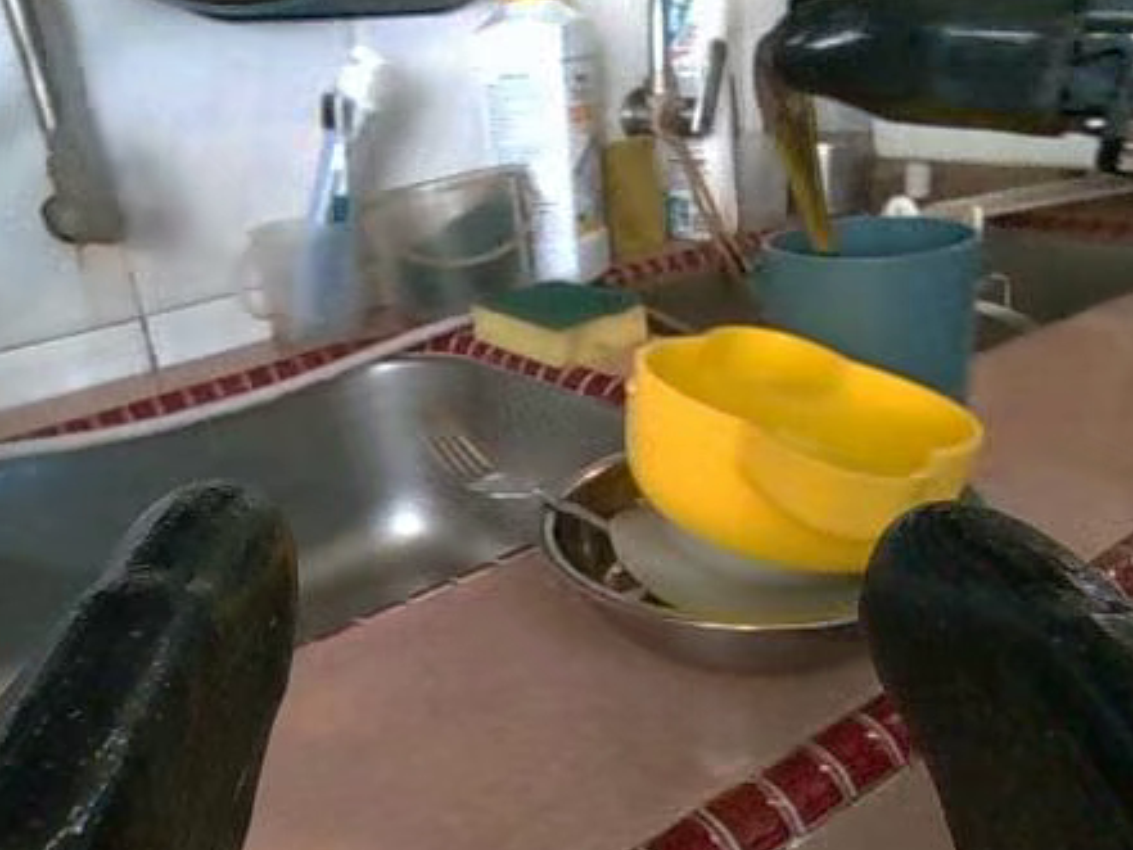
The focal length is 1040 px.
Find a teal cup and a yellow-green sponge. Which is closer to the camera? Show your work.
Teal cup: at (877, 299), depth ≈ 37.5 cm
Yellow-green sponge: at (558, 324), depth ≈ 61.8 cm
Comparison: 37.5 < 61.8
Answer: teal cup
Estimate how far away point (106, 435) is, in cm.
61.0
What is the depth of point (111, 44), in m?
0.644
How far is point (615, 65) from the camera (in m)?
0.872
